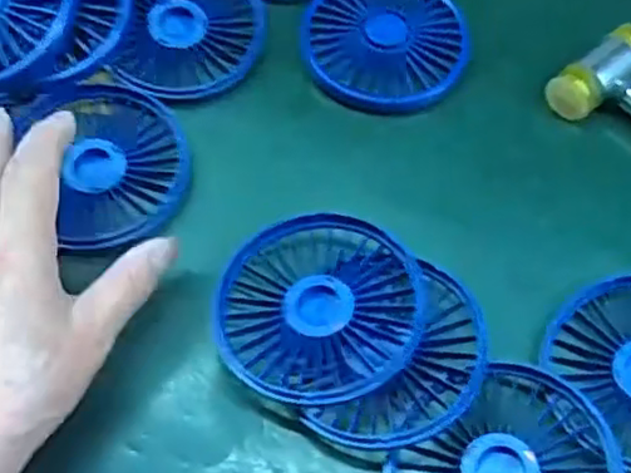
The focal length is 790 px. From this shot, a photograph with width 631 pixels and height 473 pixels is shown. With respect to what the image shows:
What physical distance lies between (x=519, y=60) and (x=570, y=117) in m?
0.050

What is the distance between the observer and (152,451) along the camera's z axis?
1.077 ft

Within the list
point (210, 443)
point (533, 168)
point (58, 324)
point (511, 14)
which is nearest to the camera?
point (58, 324)

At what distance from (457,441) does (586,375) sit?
0.210ft

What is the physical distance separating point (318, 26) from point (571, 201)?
0.157 m

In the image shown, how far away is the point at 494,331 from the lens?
34.4 cm

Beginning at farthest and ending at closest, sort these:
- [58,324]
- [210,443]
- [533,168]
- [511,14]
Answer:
[511,14] > [533,168] > [210,443] > [58,324]

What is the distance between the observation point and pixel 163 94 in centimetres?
40.0

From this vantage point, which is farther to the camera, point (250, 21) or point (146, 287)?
point (250, 21)

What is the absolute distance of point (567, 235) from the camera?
0.377 m

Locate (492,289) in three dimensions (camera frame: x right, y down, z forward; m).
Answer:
(0.081, 0.024, 0.358)

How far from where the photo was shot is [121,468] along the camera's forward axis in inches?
12.78

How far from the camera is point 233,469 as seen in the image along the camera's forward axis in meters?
0.325

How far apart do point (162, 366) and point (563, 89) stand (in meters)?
0.233

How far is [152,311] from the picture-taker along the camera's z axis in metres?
0.347

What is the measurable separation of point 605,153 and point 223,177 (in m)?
0.191

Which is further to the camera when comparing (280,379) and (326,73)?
(326,73)

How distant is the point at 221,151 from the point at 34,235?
0.116 metres

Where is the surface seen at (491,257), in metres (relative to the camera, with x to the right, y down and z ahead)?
(0.082, 0.010, 0.369)

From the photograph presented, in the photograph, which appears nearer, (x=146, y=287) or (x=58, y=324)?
(x=58, y=324)

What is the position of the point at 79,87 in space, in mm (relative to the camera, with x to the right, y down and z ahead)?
(-117, -74, 397)

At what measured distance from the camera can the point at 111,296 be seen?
320 millimetres

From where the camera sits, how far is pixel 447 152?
394mm
